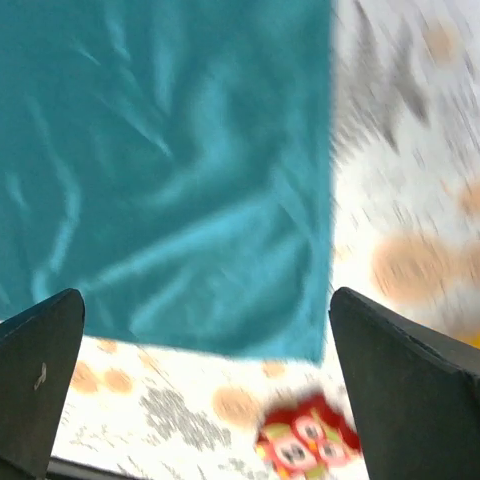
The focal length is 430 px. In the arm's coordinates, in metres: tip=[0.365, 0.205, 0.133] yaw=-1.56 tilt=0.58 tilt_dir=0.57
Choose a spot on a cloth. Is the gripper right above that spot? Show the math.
Cloth: pixel (53, 145)
Spot straight below the gripper: (280, 197)
Offset right in the image ≈ -0.161 m
Offset up in the image ≈ 0.025 m
Image right, in the arm's axes = (cos(yaw), sin(yaw)) = (cos(-1.56), sin(-1.56)) = (0.011, -1.000)
Image up, in the arm's axes = (-sin(yaw), cos(yaw)) = (1.000, 0.011)
Move = offset right * image right + offset up * image up = -0.161 * (0.011, -1.000) + 0.025 * (1.000, 0.011) = (0.023, 0.161) m
Goal = tip + move = (0.365, 0.205) + (0.023, 0.161) = (0.388, 0.366) m
Distance to move = sqrt(0.023^2 + 0.161^2) = 0.163 m
Lined up (within 0.02 m)? 0.163 >= 0.02, so no
